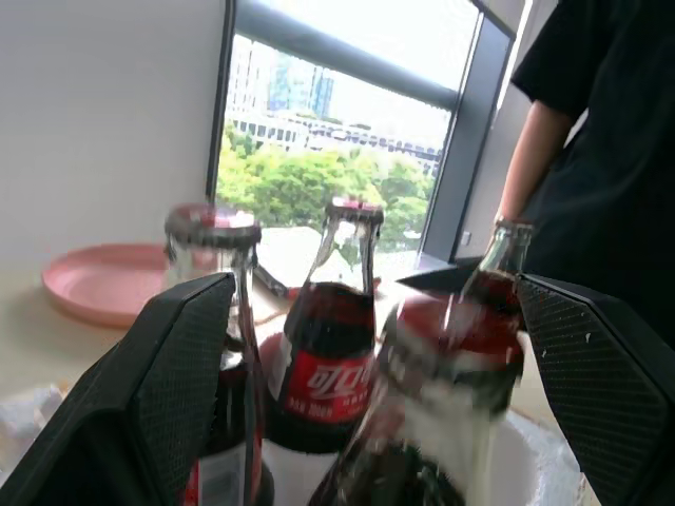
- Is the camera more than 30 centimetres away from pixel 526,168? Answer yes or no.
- Yes
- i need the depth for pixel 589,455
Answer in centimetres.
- Close to 7.3 centimetres.
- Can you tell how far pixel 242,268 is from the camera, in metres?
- Roughly 0.139 metres.
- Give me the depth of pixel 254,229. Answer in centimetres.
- 13.9 centimetres from the camera.
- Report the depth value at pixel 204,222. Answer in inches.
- 5.2 inches, roughly.
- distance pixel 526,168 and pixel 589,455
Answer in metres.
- Close to 0.826 metres.
